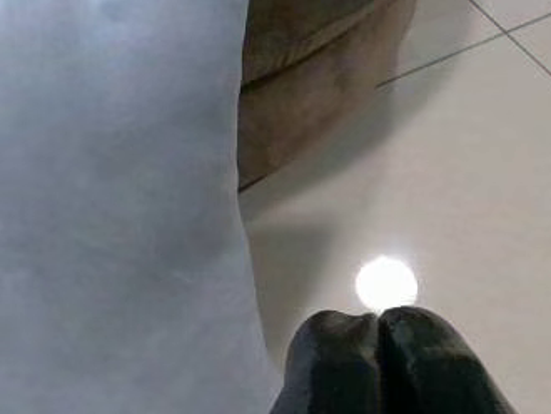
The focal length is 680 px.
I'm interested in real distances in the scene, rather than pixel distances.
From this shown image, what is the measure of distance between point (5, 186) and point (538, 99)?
65.8 cm

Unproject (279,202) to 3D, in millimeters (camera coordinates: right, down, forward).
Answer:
(5, -3, 711)

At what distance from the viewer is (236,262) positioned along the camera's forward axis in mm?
421

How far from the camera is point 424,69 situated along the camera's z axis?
825mm

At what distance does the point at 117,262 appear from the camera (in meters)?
0.355

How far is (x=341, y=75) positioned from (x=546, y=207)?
0.908 ft

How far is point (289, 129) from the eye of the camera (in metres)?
0.635

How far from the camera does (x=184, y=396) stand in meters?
0.416

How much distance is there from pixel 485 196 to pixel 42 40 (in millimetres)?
524

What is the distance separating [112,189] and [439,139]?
1.662 feet

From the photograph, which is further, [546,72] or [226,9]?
[546,72]

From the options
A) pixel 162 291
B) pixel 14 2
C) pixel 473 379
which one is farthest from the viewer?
pixel 162 291

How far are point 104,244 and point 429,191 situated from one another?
0.455 meters

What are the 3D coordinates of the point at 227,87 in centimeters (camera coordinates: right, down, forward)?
(-2.5, -6.2, 36.9)

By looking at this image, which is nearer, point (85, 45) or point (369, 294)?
point (85, 45)

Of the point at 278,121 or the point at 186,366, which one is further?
the point at 278,121

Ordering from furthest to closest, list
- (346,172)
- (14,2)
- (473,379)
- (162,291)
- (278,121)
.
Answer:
(346,172) → (278,121) → (162,291) → (14,2) → (473,379)

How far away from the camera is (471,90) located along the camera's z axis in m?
0.808

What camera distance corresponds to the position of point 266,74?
0.547 metres

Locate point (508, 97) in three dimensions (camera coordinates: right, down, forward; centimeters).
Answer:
(27.6, -12.9, 80.3)

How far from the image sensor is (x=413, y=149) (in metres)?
0.758

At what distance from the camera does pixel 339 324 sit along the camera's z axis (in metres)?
0.089

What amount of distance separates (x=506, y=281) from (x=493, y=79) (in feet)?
0.915
